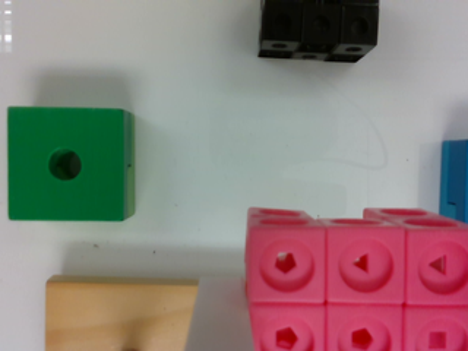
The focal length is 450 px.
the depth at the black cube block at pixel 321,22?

Depth: 22.1 cm.

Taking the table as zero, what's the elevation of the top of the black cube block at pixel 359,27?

It reaches 3.7 cm.

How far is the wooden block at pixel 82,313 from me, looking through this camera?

Approximately 23.7 cm.

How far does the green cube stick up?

Its top is 2.9 cm up.

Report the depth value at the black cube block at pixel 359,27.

Somewhere near 22.0 cm.

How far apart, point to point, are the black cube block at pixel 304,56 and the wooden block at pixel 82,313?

About 18.1 cm.

